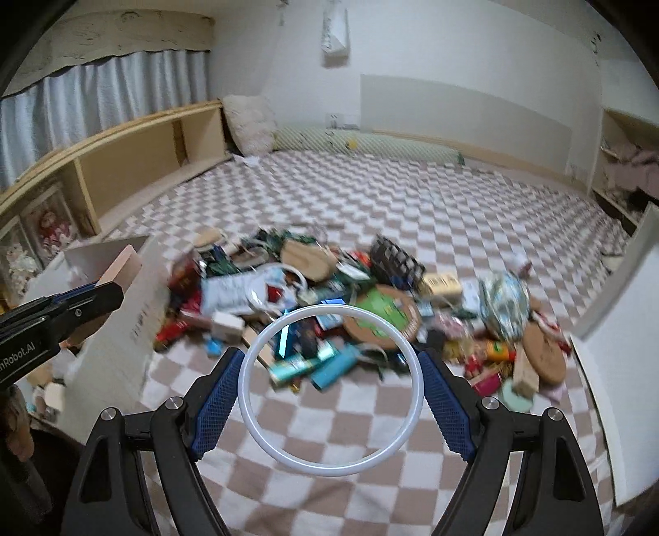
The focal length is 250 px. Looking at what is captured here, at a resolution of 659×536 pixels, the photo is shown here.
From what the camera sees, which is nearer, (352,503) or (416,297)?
(352,503)

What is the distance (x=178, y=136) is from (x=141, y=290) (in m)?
1.081

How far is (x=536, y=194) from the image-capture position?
741mm

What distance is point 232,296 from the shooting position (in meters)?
0.322

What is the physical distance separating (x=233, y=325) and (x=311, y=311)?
21.0 centimetres

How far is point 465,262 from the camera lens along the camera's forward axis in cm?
43.8

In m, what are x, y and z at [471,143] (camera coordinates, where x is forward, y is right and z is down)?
(0.962, 0.675, -0.685)

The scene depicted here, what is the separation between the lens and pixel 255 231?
0.542 m

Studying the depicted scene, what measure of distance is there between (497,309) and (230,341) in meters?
0.357

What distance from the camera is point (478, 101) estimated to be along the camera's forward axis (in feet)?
2.657

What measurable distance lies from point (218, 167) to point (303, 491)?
3.626ft

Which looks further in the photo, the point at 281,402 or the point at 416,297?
the point at 416,297

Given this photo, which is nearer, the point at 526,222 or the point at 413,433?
the point at 413,433

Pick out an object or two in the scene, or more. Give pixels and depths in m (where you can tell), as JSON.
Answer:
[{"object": "white ring", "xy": [413, 363]}, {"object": "long green bolster", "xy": [362, 142], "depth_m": 1.021}, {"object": "teal tube", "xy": [296, 367], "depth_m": 0.265}, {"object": "plain cork disc", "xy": [544, 355], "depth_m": 0.232}, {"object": "fluffy cushion", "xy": [251, 124], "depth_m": 0.908}]

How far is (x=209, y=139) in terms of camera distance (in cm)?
93.0

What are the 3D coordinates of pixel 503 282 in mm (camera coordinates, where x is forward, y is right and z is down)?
(296, 238, -3)

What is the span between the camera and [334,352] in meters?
0.279

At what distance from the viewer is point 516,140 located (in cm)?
86.2
